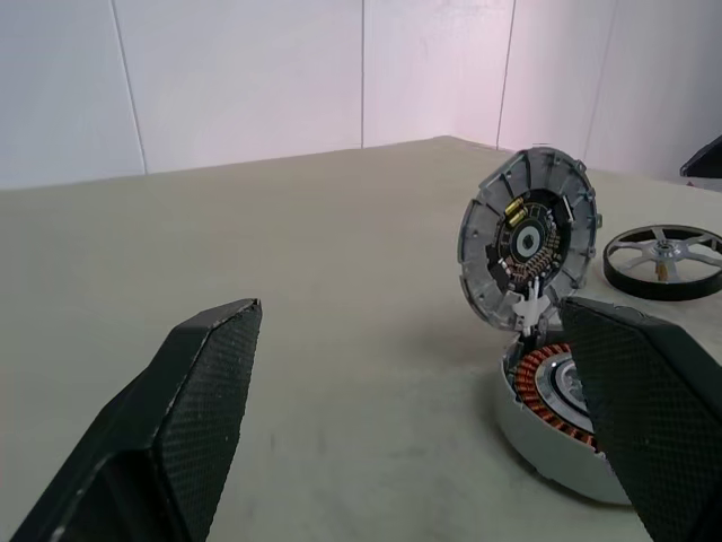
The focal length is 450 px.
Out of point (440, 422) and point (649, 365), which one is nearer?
point (649, 365)

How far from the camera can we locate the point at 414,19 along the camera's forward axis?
31.61 inches

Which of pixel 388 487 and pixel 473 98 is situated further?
pixel 473 98

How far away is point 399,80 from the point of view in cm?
82.9

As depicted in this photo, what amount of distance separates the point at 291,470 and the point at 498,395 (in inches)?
3.86

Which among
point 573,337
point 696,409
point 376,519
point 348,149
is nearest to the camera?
point 696,409

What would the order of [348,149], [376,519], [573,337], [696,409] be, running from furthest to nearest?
[348,149] > [376,519] > [573,337] > [696,409]

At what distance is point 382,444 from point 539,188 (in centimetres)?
13.7

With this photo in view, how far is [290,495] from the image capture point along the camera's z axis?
0.175 meters

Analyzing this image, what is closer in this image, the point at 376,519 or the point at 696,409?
the point at 696,409

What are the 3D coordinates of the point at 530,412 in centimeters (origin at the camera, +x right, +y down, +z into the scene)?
(6.9, 5.6, 18.2)

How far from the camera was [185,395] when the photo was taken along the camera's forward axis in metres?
0.064

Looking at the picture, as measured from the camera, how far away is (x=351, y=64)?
78.6cm

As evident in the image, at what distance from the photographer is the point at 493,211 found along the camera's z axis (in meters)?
0.203

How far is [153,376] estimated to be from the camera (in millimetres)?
66

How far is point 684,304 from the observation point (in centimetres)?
31.9

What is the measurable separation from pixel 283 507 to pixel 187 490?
121 millimetres

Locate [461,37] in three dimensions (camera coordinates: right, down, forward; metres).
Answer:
(0.193, -0.459, 0.845)

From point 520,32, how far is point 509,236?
2.797 feet

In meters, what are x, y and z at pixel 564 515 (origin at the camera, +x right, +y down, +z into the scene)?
(0.076, 0.090, 0.165)

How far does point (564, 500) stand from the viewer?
0.171m

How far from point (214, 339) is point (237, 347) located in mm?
12

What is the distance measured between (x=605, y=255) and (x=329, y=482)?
0.919ft
